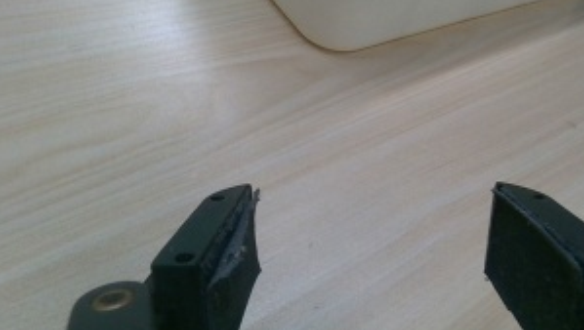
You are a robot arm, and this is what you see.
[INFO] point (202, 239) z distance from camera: 7.8 centimetres
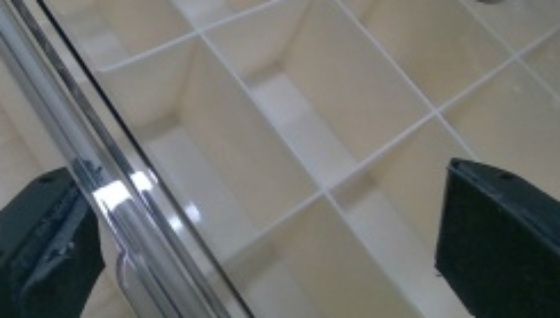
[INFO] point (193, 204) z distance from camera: 17.9 centimetres
